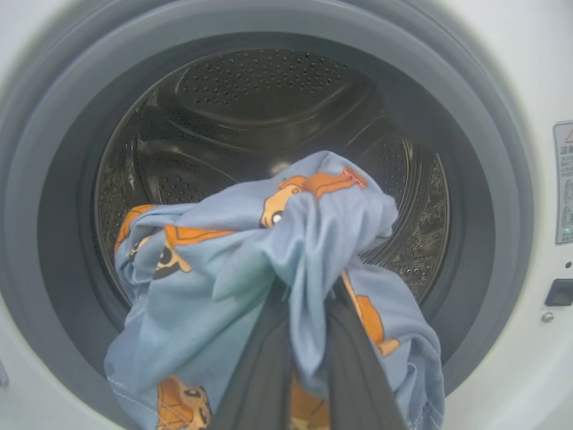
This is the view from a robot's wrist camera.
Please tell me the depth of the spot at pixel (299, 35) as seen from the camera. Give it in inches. 5.5 in
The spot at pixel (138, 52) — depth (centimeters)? 14.0 cm
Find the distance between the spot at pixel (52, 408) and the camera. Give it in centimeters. 21.2 cm
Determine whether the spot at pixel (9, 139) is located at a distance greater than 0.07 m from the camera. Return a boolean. true
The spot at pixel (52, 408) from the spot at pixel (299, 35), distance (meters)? 0.294 m
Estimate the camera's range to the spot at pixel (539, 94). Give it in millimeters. 145 mm
